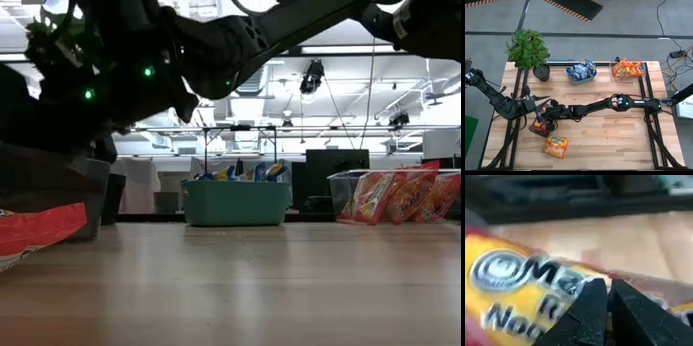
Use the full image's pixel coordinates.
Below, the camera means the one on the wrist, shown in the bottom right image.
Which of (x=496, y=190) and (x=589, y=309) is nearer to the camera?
(x=589, y=309)

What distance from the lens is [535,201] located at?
0.690 feet

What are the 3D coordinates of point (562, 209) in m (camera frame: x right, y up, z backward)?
(-0.012, 0.039, -0.215)

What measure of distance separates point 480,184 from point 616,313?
0.147 m

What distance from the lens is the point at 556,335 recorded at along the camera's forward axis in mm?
66

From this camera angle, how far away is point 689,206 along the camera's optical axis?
222mm

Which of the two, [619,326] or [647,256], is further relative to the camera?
[647,256]

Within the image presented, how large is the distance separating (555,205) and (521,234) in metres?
0.033

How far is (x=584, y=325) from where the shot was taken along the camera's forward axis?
71 mm

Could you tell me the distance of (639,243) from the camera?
0.656 ft

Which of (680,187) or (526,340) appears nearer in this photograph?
(526,340)

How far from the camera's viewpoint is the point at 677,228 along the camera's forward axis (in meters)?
0.209

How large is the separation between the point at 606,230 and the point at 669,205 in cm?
5.6

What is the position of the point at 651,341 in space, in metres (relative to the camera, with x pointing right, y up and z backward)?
(0.016, -0.018, -0.063)

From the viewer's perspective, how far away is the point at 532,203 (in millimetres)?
210

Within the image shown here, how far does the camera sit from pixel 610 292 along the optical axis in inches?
3.82
